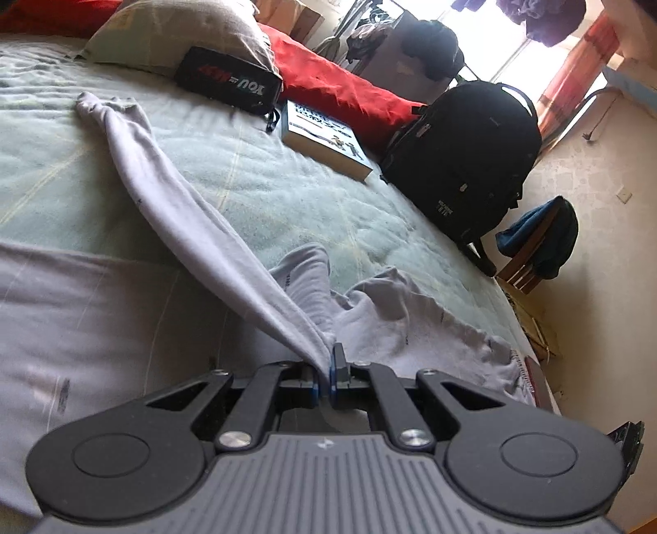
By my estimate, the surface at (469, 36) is 1895 millimetres from the camera.
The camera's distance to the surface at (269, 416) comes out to 71 millimetres.
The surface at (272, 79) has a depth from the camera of 514 millimetres.
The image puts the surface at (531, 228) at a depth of 1121 millimetres.
